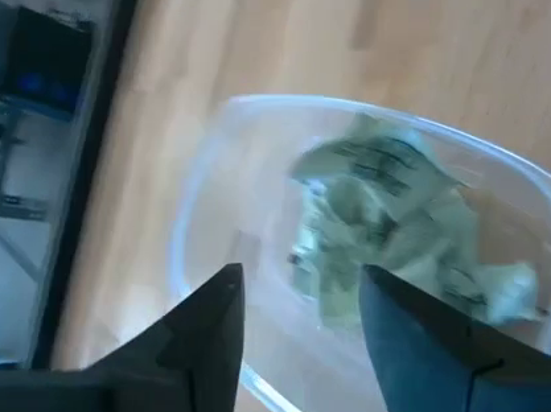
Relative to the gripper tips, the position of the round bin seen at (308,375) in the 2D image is lower.
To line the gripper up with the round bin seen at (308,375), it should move 1 cm to the right and 7 cm down.
